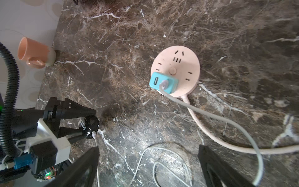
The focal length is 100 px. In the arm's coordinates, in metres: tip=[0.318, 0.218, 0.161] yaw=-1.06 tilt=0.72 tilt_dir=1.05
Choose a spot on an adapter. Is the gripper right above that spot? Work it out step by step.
Adapter: at (171, 82)
Spot straight below the gripper: (177, 127)
Error right in the image ≈ 0.006 m (measured in the arm's xy plane; from this camera angle, the point appears left of the landing spot)
Error up in the image ≈ 0.074 m
Image right, in the arm's axes = (cos(yaw), sin(yaw)) = (cos(-1.06), sin(-1.06)) = (0.489, -0.872)
Image up, in the arm's axes = (-sin(yaw), cos(yaw)) = (0.872, 0.489)
Move = error right × image right + error up × image up = 0.006 × (0.489, -0.872) + 0.074 × (0.872, 0.489) = (0.067, 0.031) m
New position = tip + move = (0.318, 0.218) + (0.067, 0.031) = (0.385, 0.249) m
Distance to move = √(0.067² + 0.031²) = 0.074 m
Lined up (within 0.02 m)? 0.074 ≥ 0.02, so no
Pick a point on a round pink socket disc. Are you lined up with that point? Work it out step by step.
Round pink socket disc: at (182, 64)
Spot straight below the gripper: (177, 127)
Error right in the image ≈ 0.019 m
Error up in the image ≈ 0.118 m
Image right, in the arm's axes = (cos(yaw), sin(yaw)) = (cos(-1.06), sin(-1.06)) = (0.489, -0.872)
Image up, in the arm's axes = (-sin(yaw), cos(yaw)) = (0.872, 0.489)
Move = error right × image right + error up × image up = 0.019 × (0.489, -0.872) + 0.118 × (0.872, 0.489) = (0.112, 0.041) m
New position = tip + move = (0.318, 0.218) + (0.112, 0.041) = (0.430, 0.259) m
Distance to move = √(0.112² + 0.041²) = 0.119 m
Lined up (within 0.02 m)? 0.119 ≥ 0.02, so no
